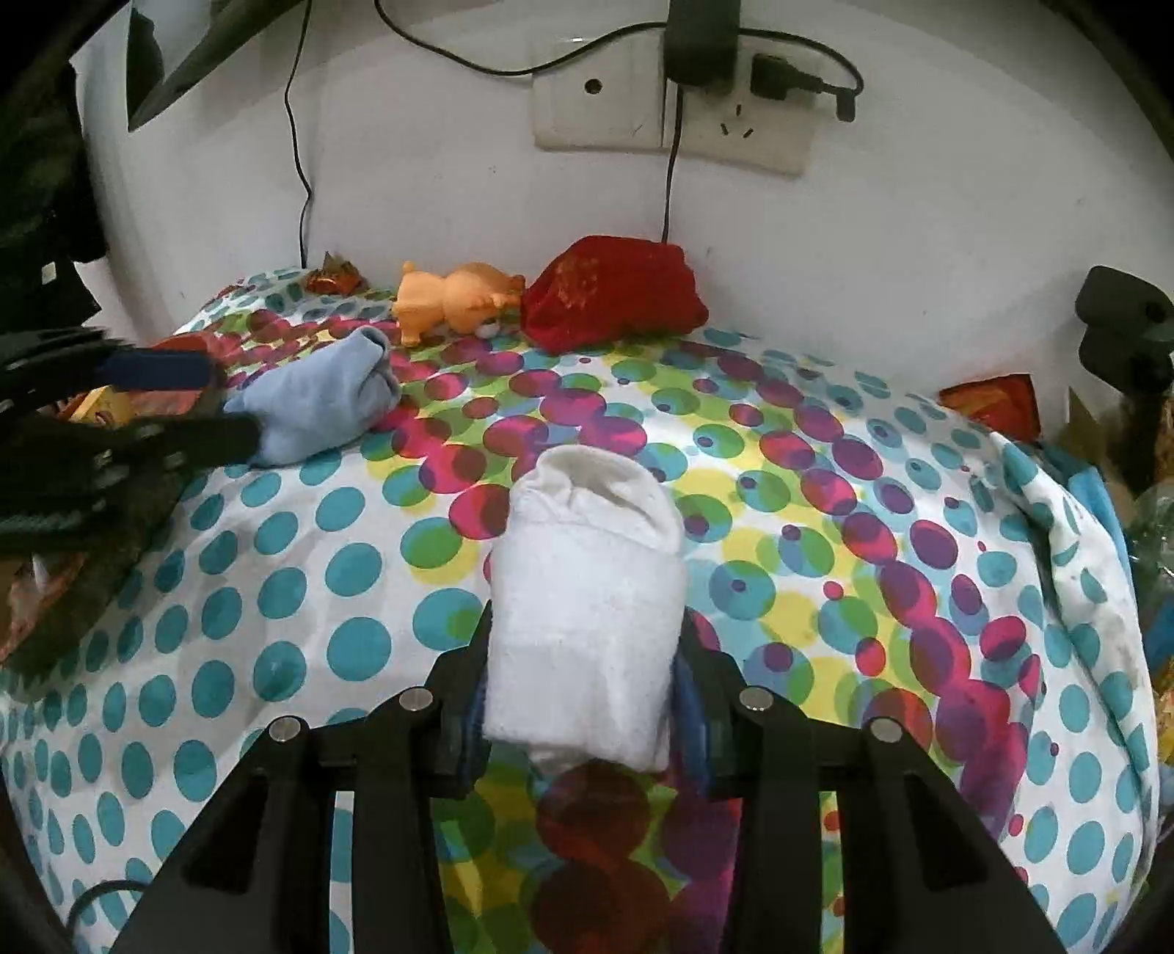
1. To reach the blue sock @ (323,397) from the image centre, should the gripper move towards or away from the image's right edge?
Away from.
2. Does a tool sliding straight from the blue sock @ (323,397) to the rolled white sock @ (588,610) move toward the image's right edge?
Yes.
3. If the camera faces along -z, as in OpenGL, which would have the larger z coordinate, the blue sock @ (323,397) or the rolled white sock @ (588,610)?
The rolled white sock.
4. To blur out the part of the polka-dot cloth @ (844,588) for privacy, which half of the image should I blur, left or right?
Right.
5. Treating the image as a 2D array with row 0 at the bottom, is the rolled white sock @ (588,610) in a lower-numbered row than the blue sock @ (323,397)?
Yes.
